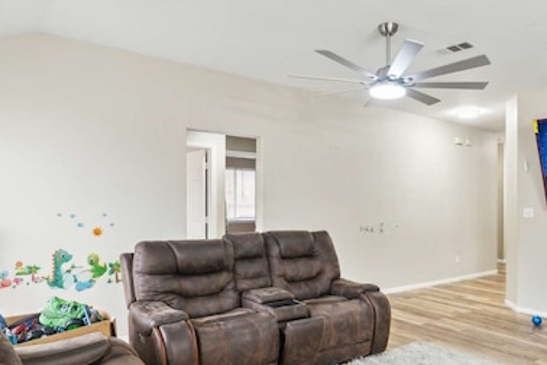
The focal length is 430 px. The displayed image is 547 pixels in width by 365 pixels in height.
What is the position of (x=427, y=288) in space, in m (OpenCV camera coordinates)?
(2.31, 1.59, 6.23)

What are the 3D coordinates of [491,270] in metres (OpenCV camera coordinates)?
(3.95, 1.59, 7.47)

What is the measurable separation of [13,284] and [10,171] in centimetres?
89

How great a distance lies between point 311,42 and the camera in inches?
145

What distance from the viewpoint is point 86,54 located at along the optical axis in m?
3.94

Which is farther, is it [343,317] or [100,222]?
[100,222]

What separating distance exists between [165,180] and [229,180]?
3.56m

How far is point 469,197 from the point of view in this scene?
715 centimetres

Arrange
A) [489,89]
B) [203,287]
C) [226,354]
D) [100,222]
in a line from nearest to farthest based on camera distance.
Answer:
[226,354] → [203,287] → [100,222] → [489,89]

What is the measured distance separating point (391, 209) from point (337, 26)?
11.1 ft

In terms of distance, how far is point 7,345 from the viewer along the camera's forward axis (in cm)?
196

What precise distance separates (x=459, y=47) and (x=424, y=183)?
3.23 m

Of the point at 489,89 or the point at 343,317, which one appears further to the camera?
the point at 489,89

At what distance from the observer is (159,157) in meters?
4.28

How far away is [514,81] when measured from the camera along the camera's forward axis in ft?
15.0

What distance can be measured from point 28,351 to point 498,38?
3789mm

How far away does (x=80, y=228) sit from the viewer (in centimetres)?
388

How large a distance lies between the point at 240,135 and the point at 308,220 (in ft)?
4.37

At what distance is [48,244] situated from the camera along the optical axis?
374 cm

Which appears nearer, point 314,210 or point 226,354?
point 226,354

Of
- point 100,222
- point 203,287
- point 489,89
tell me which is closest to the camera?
point 203,287

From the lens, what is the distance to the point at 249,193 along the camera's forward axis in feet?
26.3

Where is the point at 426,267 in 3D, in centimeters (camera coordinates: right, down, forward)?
(236, 130, 643)
